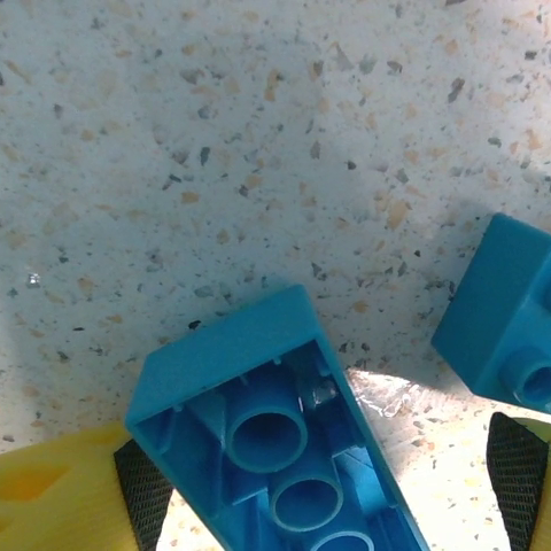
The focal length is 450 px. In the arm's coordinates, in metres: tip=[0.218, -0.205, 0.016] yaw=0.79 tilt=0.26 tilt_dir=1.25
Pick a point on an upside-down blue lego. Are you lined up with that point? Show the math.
Upside-down blue lego: at (276, 448)
Where the gripper would land: (333, 439)
Gap right in the image ≈ -0.013 m
Gap up in the image ≈ 0.011 m (measured parallel to the ground, though from here the point appears below the landing spot)
Image right, in the arm's axes = (cos(yaw), sin(yaw)) = (cos(0.79), sin(0.79)) = (0.704, 0.710)
Image up, in the arm's axes = (-sin(yaw), cos(yaw)) = (-0.710, 0.704)
Move = gap right × image right + gap up × image up = -0.013 × (0.704, 0.710) + 0.011 × (-0.710, 0.704) = (-0.017, -0.001) m
Target = tip + move = (0.218, -0.205) + (-0.017, -0.001) = (0.201, -0.206) m
Distance to move = √((-0.017)² + (-0.001)²) = 0.017 m
Lined up (within 0.02 m)? 0.017 < 0.02, so yes
